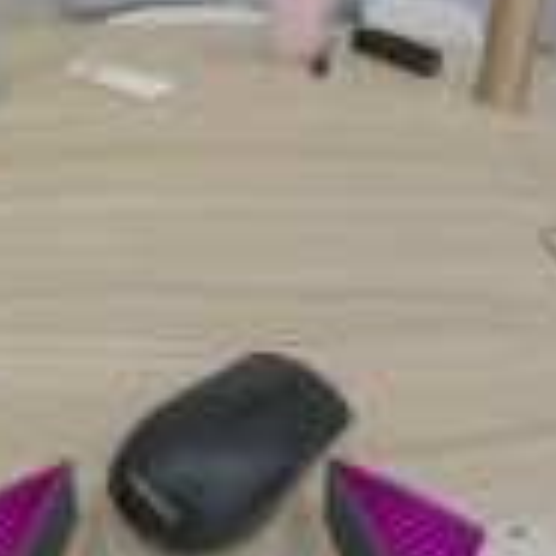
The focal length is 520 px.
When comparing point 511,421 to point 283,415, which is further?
point 511,421

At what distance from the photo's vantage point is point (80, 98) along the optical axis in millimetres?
475

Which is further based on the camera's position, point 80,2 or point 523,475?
point 80,2

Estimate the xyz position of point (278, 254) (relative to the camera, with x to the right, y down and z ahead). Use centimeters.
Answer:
(0.0, -1.5, 31.9)

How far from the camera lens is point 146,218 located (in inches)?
13.11

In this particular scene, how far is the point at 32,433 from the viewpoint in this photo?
20.6 centimetres

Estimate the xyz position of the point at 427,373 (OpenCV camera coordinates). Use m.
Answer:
(0.078, 0.049, 0.261)

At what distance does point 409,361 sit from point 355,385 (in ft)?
0.115

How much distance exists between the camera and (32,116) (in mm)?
441

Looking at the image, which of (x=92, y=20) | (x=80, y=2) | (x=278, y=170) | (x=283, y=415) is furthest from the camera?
(x=92, y=20)

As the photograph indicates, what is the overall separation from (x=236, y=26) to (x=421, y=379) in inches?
25.13

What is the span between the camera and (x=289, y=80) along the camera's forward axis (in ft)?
1.814

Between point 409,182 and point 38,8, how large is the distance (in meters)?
1.041

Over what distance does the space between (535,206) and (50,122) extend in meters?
0.435

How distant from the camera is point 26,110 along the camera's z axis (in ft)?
1.477

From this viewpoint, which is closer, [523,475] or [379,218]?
[523,475]

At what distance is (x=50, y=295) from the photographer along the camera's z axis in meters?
0.271

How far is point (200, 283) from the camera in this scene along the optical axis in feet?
0.959

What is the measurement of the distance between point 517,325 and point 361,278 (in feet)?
0.334

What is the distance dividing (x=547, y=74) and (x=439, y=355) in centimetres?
74.2

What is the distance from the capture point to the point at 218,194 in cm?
36.3

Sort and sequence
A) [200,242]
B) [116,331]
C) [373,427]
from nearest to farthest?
[373,427], [116,331], [200,242]

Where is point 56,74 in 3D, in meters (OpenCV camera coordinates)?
(-0.247, -0.235, 0.529)
